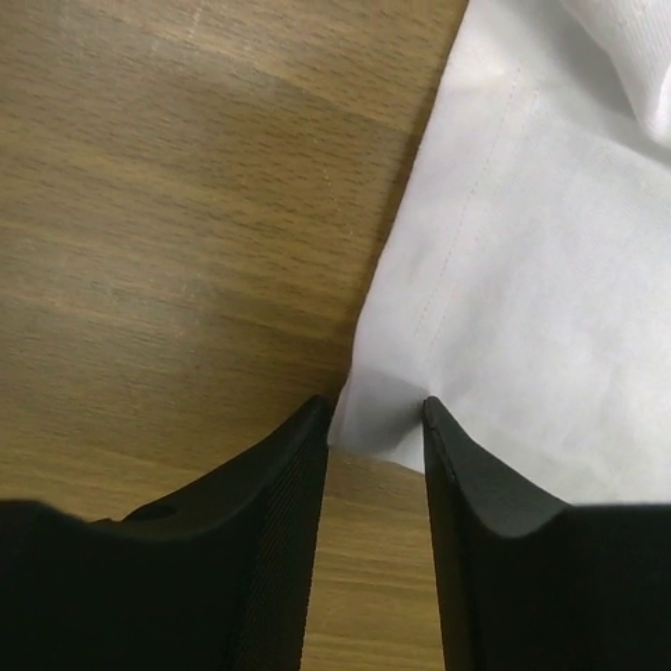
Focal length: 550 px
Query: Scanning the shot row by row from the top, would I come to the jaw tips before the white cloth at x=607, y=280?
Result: no
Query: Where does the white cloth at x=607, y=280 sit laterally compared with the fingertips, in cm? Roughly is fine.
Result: right by 7
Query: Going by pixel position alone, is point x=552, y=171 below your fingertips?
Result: no
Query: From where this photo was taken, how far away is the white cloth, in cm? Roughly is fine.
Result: 15
